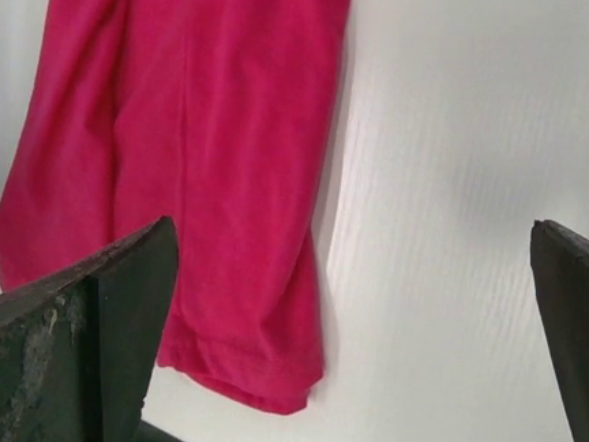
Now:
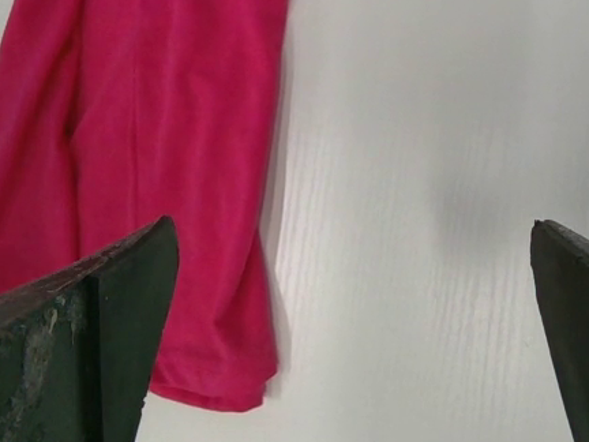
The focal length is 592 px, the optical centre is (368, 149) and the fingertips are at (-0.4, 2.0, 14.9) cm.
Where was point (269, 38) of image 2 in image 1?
[330, 21]
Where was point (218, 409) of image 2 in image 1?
[262, 409]
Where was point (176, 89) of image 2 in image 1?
[229, 70]
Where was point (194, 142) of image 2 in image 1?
[246, 129]
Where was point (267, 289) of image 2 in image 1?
[317, 290]
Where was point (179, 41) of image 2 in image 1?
[234, 18]
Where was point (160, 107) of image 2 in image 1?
[211, 88]
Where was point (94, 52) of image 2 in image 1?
[143, 24]
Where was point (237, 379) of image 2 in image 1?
[282, 381]
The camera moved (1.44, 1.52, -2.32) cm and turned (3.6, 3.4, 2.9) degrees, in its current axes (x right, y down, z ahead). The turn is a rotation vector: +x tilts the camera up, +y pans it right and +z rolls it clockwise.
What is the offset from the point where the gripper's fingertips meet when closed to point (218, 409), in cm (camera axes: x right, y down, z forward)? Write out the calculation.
In image 1: (262, 409)
Lens distortion: small
With the camera's turn undone = (262, 409) rotated by (-3.6, -3.4, -2.9) degrees = (236, 464)
Disparity in y = 464 − 409 = 55 px
Pixels from centre = 464 − 149 = 315 px
Depth = (focal length × move down − pixels from centre × move ahead) / disparity = (592 × 1.52 − 315 × (-2.32)) / 55 = (899.84 − (-730.8)) / 55 = 1630.64 / 55 = 29.6 cm
Right of the camera = (x − centre x) × depth / focal length = (218 − 368) × 29.6 / 592 = -7.5 cm
Down from the camera = (y − centre y) × depth / focal length = (409 − 149) × 29.6 / 592 = 13.0 cm
From the fingertips = (right, down, depth) − fingertips = (-7.5, 13.0, 29.6) − (-0.4, 2.0, 14.9) = (-7.1, 11.0, 14.7) cm
If I closed now, would that point be between the fingertips? no
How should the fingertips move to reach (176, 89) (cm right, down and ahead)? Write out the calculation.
In image 1: (229, 70)
Lens distortion: small
With the camera's turn undone = (229, 70) rotated by (-3.6, -3.4, -2.9) degrees = (189, 115)
Disparity in y = 115 − 89 = 26 px
Pixels from centre = 115 − 149 = -34 px
Depth = (focal length × move down − pixels from centre × move ahead) / disparity = (592 × 1.52 − (-34) × (-2.32)) / 26 = (899.84 − 78.88) / 26 = 820.96 / 26 = 31.6 cm
Right of the camera = (x − centre x) × depth / focal length = (176 − 368) × 31.6 / 592 = -10.2 cm
Down from the camera = (y − centre y) × depth / focal length = (89 − 149) × 31.6 / 592 = -3.2 cm
From the fingertips = (right, down, depth) − fingertips = (-10.2, -3.2, 31.6) − (-0.4, 2.0, 14.9) = (-9.8, -5.2, 16.7) cm
If I closed now, would that point be between the fingertips? no
